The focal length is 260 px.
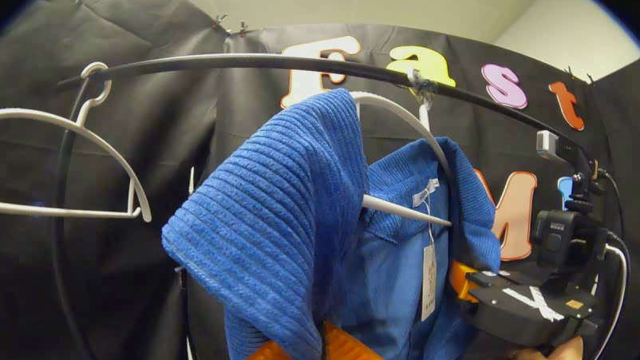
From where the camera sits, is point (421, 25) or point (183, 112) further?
point (421, 25)

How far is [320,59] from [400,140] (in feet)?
1.64

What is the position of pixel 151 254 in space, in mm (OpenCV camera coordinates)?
(-422, 198, 509)

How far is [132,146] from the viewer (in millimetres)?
456

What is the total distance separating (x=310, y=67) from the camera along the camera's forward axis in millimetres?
234

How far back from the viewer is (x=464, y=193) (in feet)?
0.80

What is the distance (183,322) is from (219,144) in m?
0.62

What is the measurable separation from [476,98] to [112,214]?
48.7cm

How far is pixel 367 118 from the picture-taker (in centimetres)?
70.5

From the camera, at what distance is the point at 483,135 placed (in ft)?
2.12

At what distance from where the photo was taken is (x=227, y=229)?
0.08 metres

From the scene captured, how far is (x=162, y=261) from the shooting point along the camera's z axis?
0.55 meters

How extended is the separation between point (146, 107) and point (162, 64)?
402mm

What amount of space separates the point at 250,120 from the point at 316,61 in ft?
1.82

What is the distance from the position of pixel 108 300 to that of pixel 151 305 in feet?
0.54

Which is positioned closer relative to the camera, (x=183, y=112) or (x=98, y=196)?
(x=98, y=196)

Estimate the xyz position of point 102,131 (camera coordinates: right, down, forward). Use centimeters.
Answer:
(-43.6, -13.0, 37.0)

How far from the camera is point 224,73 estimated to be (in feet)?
2.63

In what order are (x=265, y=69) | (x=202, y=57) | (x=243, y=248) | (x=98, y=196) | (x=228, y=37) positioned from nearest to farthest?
(x=243, y=248), (x=202, y=57), (x=98, y=196), (x=265, y=69), (x=228, y=37)

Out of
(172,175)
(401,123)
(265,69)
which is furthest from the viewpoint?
(265,69)

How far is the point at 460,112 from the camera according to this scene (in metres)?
0.68

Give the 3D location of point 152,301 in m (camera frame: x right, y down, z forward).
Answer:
(-0.442, 0.347, 0.489)
